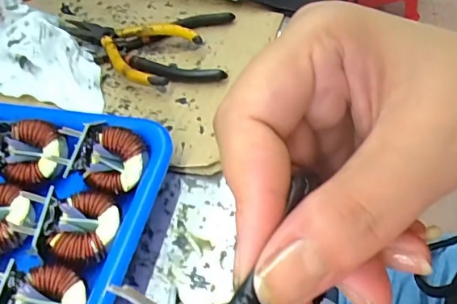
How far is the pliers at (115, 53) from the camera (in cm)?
37.9
